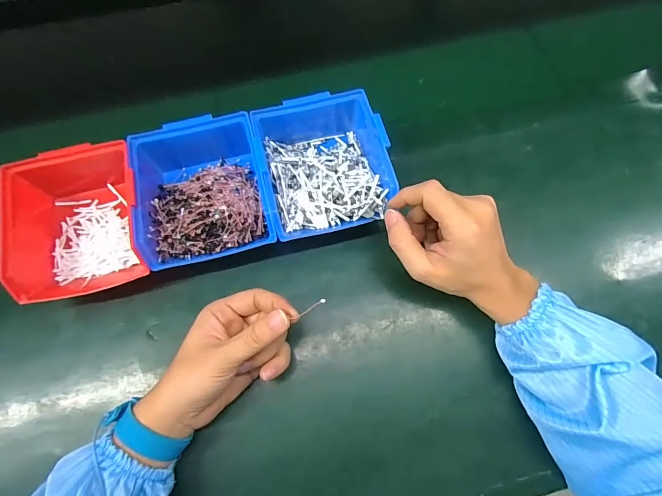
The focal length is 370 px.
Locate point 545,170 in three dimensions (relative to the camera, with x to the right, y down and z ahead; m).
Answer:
(0.246, -0.089, 0.420)

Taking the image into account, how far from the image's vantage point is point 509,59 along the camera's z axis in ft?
1.588

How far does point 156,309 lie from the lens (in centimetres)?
37.4

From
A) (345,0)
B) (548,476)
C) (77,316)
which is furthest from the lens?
(345,0)

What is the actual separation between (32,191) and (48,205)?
2.4cm

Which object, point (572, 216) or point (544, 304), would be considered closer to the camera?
point (544, 304)

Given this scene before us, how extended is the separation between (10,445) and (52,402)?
4.5 centimetres

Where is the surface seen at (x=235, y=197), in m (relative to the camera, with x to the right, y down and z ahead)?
(-0.100, -0.052, 0.381)

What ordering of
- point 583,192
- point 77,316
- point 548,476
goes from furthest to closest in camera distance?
point 583,192, point 77,316, point 548,476

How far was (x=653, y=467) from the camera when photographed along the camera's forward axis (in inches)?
10.64

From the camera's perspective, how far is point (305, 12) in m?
1.051

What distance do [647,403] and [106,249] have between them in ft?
1.619

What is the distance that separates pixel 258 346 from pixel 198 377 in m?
0.051

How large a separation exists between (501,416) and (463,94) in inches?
14.59

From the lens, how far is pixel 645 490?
27.3cm

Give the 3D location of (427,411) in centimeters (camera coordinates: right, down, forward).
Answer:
(8.9, 15.1, 33.8)

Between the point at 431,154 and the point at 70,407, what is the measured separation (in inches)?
17.65

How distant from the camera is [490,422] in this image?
335 millimetres

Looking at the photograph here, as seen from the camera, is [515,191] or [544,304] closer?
[544,304]

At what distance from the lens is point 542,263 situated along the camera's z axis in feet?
1.292

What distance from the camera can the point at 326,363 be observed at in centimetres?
35.4

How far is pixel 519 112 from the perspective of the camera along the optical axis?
0.447 meters

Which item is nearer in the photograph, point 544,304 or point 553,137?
point 544,304
